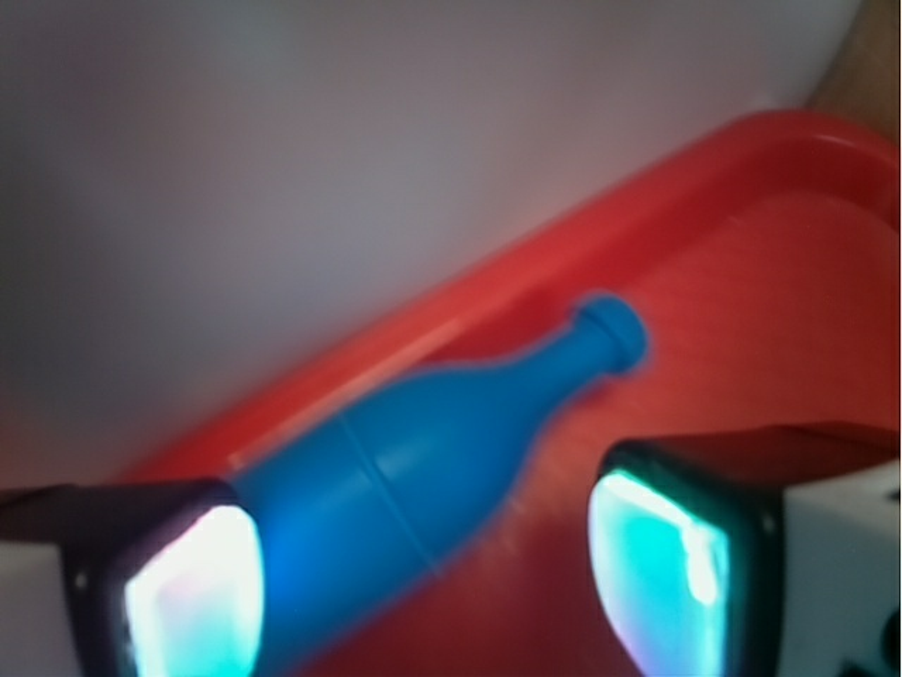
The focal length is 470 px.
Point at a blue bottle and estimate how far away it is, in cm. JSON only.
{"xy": [422, 467], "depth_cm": 7.5}
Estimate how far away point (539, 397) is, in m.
0.084
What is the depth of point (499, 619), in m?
0.085
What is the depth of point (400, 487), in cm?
7.4
